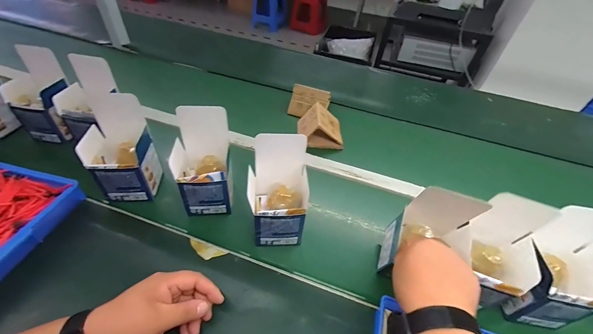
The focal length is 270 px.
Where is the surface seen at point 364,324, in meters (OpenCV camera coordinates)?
(0.099, 0.229, 0.394)

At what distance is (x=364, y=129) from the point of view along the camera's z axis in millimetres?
843

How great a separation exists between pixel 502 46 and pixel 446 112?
1.416 meters

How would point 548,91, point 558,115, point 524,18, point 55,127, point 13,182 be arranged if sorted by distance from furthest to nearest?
1. point 548,91
2. point 524,18
3. point 558,115
4. point 55,127
5. point 13,182

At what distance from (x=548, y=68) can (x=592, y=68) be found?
0.207m

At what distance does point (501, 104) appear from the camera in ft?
2.948

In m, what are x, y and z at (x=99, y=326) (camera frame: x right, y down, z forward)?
(-0.214, 0.174, 0.294)

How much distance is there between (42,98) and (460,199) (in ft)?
2.467

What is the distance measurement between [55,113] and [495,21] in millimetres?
2411

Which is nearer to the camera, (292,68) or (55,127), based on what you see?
(55,127)

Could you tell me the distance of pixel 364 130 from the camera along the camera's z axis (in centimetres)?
84.4

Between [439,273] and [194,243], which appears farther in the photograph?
[194,243]

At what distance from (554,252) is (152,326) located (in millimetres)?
564

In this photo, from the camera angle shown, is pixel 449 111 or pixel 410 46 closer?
pixel 449 111

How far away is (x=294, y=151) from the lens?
447mm

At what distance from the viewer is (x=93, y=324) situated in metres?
0.294

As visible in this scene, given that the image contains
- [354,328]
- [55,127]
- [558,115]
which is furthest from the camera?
[558,115]

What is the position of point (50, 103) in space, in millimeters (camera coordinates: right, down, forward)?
(-485, -124, 534)

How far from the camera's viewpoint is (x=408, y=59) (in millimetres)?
2087

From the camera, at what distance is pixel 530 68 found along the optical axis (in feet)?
6.034

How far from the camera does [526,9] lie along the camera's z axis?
1639mm

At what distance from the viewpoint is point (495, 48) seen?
1.836 m

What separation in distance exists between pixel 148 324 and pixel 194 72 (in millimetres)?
804
